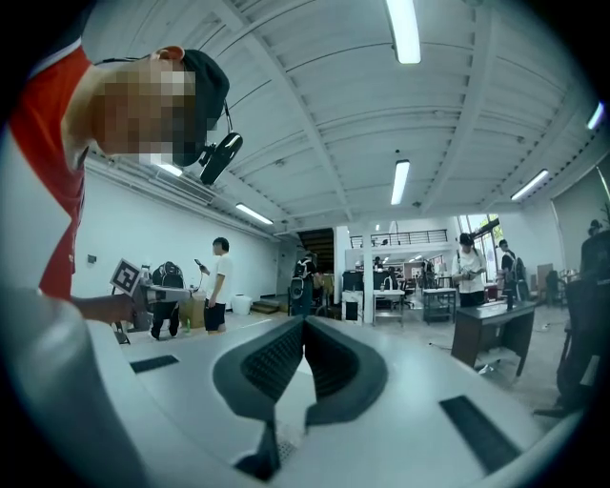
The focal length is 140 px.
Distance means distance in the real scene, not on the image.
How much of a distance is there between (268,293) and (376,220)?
4603 mm

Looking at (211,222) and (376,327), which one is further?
(211,222)

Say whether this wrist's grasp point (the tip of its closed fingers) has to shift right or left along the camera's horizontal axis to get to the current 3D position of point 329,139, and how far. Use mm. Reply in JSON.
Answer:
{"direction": "right", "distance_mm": 313}

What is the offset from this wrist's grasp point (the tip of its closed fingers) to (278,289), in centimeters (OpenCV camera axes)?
(-113.4, 170.6, 552.0)

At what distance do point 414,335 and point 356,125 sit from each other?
3652 mm

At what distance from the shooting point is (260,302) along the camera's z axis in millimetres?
4507

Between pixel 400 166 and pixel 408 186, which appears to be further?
pixel 408 186

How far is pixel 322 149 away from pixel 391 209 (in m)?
2.846

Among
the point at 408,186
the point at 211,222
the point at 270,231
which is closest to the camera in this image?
the point at 408,186

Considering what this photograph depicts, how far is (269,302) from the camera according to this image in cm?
449.2

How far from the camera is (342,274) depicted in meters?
4.138

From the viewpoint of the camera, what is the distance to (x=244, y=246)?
4576 mm

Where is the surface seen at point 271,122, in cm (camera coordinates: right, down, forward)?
(-44.5, -153.5, 143.9)

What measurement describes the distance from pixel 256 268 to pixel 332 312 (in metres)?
2.998

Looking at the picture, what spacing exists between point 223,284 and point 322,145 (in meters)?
2.292

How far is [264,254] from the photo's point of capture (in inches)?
211.88

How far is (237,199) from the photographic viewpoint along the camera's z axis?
323.0cm

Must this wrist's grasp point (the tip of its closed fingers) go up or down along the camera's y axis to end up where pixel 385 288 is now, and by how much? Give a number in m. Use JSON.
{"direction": "down", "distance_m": 1.060}

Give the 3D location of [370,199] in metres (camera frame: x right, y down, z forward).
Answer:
(1.506, -1.101, 3.179)

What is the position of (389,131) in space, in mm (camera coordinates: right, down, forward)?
(1069, -1493, 1423)

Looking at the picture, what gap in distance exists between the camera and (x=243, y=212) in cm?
395.7

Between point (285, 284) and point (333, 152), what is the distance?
4844 mm

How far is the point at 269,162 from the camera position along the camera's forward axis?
2.142 meters

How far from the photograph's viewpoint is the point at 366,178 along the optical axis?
245.6cm

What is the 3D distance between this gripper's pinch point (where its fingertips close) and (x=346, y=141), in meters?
2.267

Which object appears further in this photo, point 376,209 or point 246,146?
point 376,209

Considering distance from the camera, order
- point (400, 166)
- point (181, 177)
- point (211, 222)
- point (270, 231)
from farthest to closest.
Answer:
1. point (270, 231)
2. point (211, 222)
3. point (181, 177)
4. point (400, 166)
